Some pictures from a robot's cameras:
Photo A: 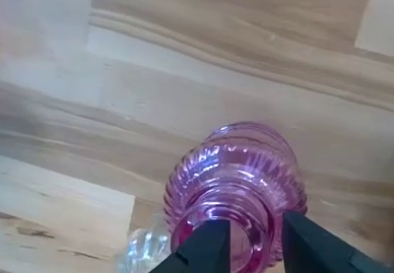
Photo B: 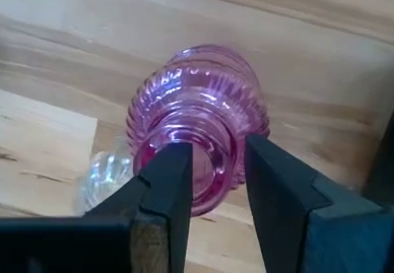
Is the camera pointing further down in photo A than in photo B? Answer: no
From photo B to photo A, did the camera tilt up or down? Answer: up
